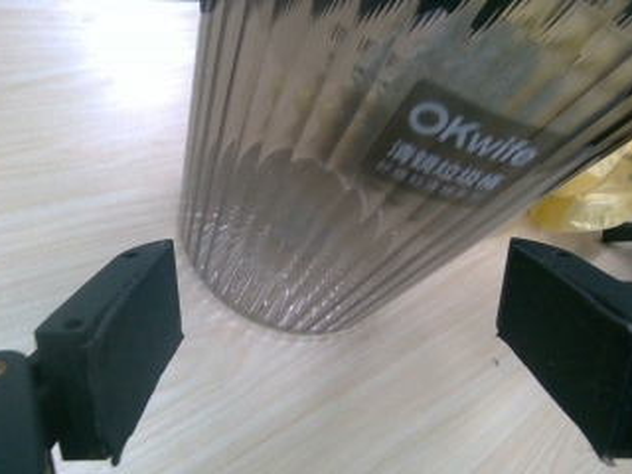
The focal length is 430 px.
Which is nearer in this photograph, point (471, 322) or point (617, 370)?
point (617, 370)

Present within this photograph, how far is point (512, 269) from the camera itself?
9.8 cm

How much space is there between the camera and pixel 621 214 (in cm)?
40.5

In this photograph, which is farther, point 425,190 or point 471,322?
point 471,322

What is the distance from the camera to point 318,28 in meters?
0.12

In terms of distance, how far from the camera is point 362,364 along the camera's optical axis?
0.29 meters

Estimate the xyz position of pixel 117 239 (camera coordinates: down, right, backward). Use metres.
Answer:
(0.002, -0.128, -0.270)

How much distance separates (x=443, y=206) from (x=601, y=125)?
0.168ft

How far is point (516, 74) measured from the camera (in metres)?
0.11

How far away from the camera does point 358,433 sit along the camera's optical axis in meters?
0.26

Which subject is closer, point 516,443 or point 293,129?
point 293,129

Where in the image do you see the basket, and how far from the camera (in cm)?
(354,168), 14.8 cm

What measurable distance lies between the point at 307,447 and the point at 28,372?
217 millimetres

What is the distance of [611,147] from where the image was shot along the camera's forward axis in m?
0.14

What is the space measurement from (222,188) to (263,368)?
0.12 meters

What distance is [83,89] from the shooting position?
32.3cm

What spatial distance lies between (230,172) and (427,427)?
0.701ft

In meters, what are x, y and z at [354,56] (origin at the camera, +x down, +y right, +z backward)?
(-0.050, 0.011, -0.120)
